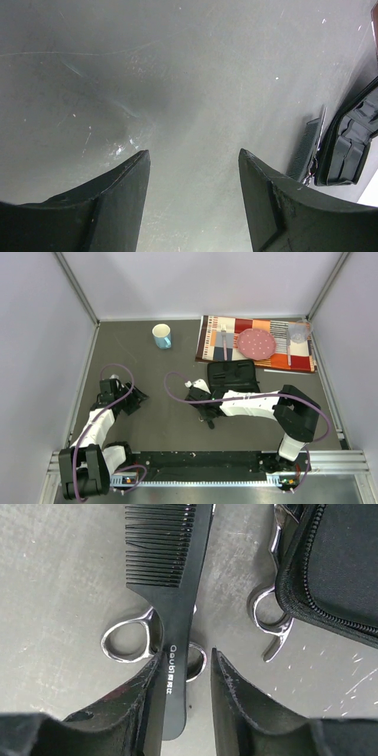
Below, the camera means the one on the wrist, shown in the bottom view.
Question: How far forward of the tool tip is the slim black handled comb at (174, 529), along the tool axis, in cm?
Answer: roughly 3.5cm

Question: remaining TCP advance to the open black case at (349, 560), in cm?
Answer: roughly 2.3cm

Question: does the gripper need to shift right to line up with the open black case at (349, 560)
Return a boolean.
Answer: true

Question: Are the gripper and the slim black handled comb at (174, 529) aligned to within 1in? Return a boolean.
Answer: false

